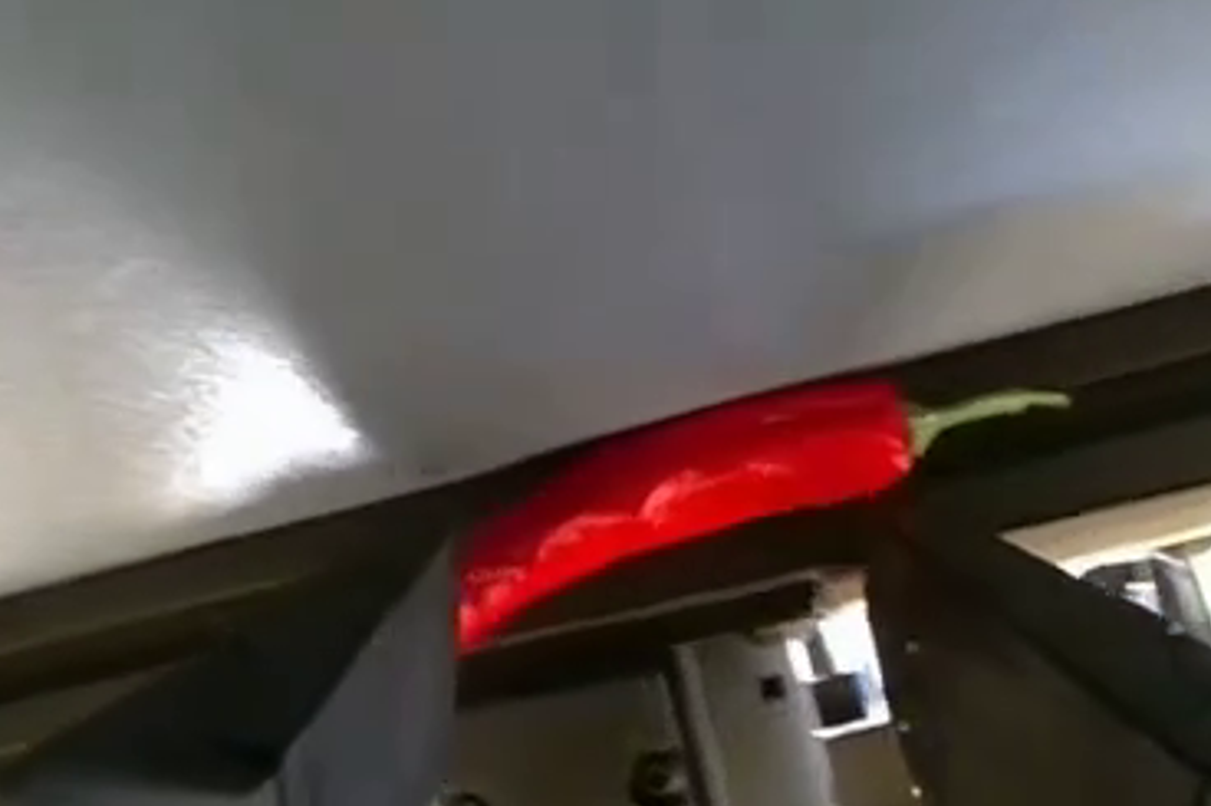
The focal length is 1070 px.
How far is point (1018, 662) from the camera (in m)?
0.076
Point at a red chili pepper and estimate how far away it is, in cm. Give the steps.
Location: (804, 449)
Opposite edges: (719, 410), (759, 515)
Size in the image = √((759 − 719)² + (515 − 410)²) = 112 px
Real size ≈ 1.1 cm
Distance = focal length × real size / size in the image = 1070 × 1.1 / 112 = 10.5 cm
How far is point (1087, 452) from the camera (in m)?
0.106
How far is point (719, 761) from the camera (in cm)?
10.6
